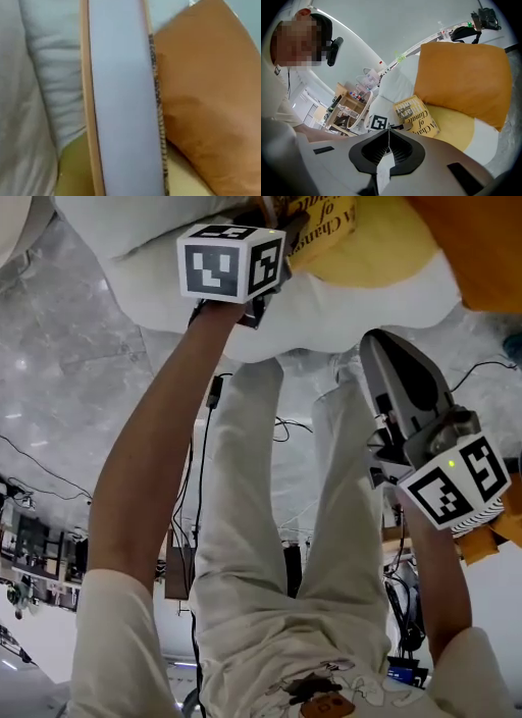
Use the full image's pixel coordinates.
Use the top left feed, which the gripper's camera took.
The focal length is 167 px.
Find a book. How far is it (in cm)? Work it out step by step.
Location: (127, 162)
Opposite edges: (92, 162), (164, 153)
Apparent span = sqrt((164 - 92)^2 + (162 - 153)^2) = 73 px
Actual span ≈ 3.5 cm
Distance = focal length * actual span / apparent span = 167 * 3.5 / 73 = 8.0 cm
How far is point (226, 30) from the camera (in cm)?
29.6
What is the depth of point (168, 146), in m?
0.290
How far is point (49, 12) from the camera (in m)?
0.122
